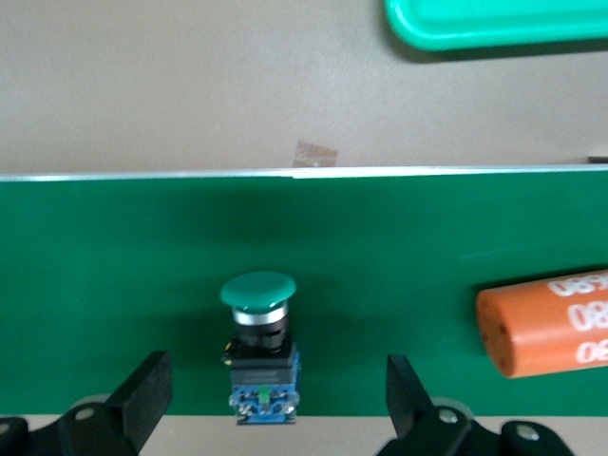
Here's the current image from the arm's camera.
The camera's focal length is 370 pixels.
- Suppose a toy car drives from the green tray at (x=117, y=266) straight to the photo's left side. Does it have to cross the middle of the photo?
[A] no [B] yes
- [A] no
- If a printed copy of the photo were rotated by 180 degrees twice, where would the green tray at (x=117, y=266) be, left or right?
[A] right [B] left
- [B] left
